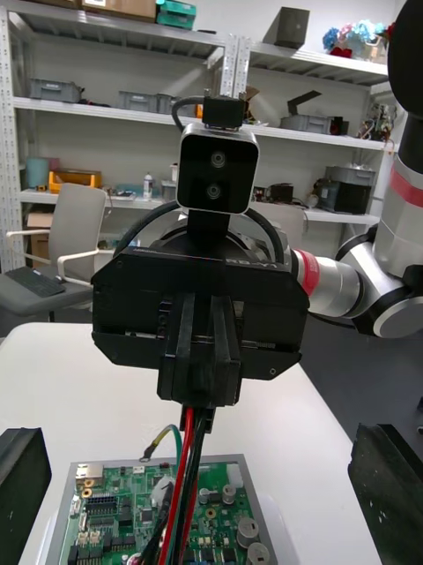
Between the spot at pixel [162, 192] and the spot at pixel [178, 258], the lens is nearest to the spot at pixel [178, 258].
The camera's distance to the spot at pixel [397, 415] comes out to 190 centimetres.
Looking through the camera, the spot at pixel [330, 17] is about 267 centimetres away.
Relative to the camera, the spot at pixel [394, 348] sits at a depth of 265 centimetres.
